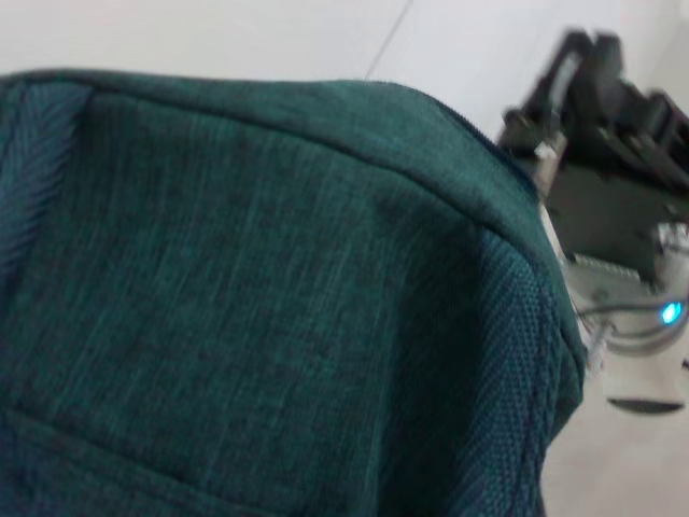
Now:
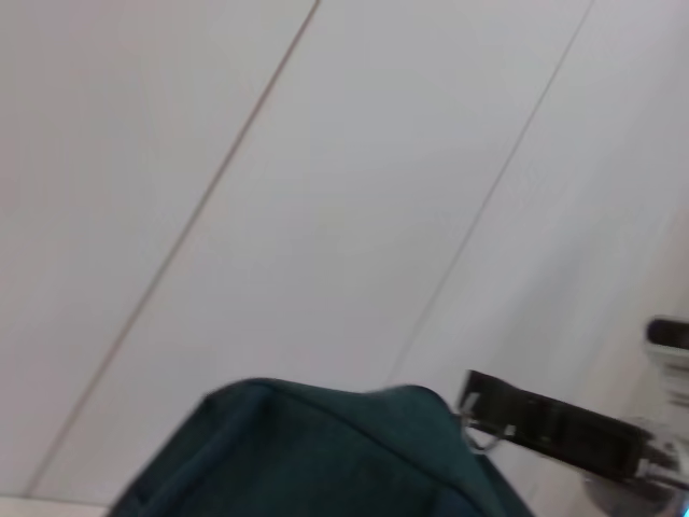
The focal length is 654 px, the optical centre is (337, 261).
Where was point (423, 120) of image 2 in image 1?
out of view
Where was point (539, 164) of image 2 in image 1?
out of view
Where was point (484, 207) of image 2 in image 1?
[397, 29]
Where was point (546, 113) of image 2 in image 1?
out of view
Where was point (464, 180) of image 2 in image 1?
out of view
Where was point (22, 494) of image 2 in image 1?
out of view
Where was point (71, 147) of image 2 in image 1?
out of view
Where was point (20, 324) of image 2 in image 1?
out of view
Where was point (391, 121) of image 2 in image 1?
out of view
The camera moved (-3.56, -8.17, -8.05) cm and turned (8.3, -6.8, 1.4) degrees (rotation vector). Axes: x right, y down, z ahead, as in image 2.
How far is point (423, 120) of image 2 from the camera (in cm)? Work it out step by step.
In image 1: out of view, so can't triangulate
Depth ~ 66.3 cm
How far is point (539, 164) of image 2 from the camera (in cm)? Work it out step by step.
In image 1: out of view, so can't triangulate
Depth ~ 87.0 cm
